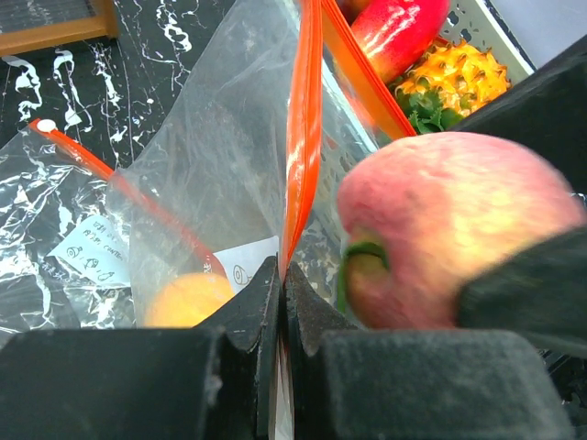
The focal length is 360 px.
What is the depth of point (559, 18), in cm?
57.5
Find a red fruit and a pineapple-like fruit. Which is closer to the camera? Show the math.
Red fruit: pixel (447, 203), depth ≈ 7.9 cm
Pineapple-like fruit: pixel (455, 80), depth ≈ 28.0 cm
Compare the depths: 7.9 < 28.0
Closer to the camera: red fruit
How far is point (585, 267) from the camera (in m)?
0.064
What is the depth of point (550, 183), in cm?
7.7
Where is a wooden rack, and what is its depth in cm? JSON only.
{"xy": [35, 25], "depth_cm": 38.5}
